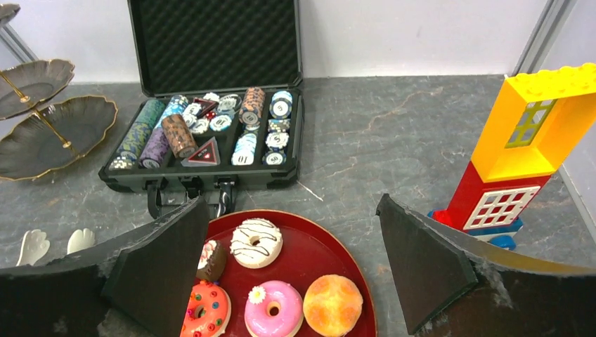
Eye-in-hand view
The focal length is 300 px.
**Question:** To make the orange bun's bounding box enclose the orange sprinkled donut near x=209, y=305 as well, do you extend it on the right or left side?
**Answer:** Left

**Question:** To avoid crossing, the arm entering from the image's left edge should take which object, the orange sprinkled donut near x=209, y=305 or the orange bun?
**Answer:** The orange sprinkled donut

